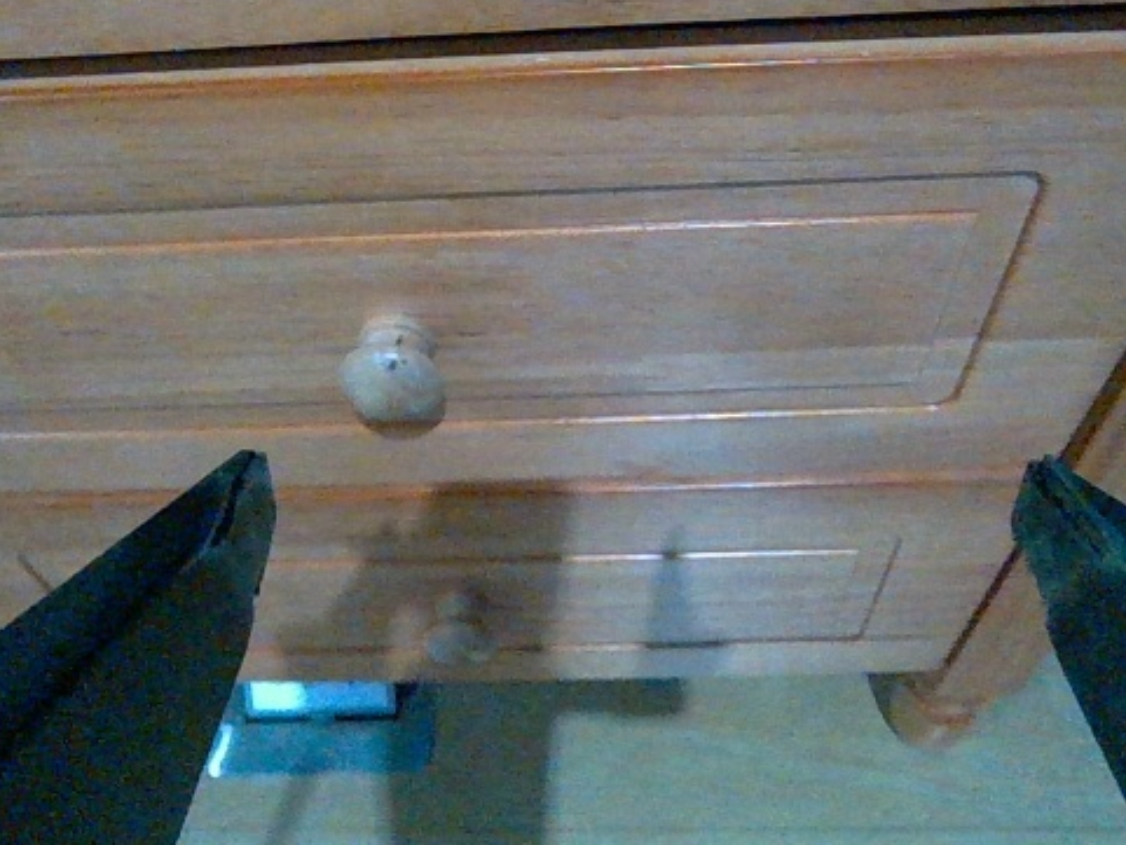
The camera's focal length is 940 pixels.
In reality, the knob is 26 mm wide.
In the real scene, the drawer at x=701, y=286 and the knob at x=389, y=378 are separated by 82 mm, point to point.
